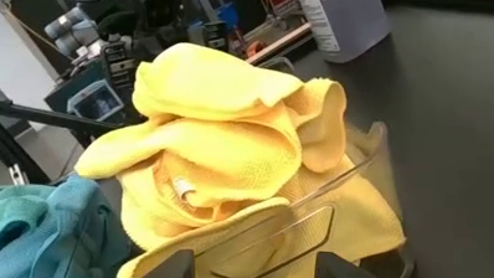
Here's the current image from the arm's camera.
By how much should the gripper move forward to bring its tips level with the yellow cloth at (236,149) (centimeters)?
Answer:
I'd say 14.2 cm.
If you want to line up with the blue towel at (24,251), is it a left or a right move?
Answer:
Looks like left.
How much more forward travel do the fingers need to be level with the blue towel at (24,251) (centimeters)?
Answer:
That'd be 18.6 cm.
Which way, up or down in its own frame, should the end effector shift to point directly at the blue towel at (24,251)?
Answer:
Move down.
